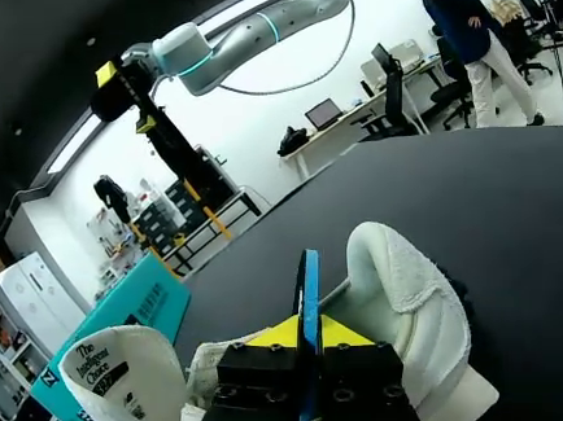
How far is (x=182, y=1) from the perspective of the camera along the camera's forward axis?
2.31m

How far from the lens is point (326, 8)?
56.1 centimetres

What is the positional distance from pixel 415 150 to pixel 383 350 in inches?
20.20

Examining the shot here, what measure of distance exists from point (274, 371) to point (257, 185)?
3.07m

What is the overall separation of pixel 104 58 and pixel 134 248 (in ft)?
7.56

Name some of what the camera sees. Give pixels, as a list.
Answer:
- tongue [132, 381]
- thin blue insole [308, 283]
- padded heel collar [418, 295]

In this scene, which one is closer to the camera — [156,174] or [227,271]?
[227,271]

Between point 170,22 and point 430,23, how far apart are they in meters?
3.52

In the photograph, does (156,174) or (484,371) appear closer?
(484,371)

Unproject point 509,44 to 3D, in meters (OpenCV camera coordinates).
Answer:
(2.559, -1.976, 1.888)

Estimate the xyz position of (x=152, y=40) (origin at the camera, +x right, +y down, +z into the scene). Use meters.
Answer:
(-1.507, -1.887, 2.402)

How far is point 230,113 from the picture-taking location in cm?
296.6

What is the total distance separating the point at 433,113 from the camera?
3.12 meters

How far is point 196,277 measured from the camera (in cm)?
79.4

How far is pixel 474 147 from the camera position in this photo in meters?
0.34

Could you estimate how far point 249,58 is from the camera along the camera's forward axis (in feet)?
1.92

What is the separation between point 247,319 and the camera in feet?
1.24

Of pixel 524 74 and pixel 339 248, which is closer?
pixel 339 248
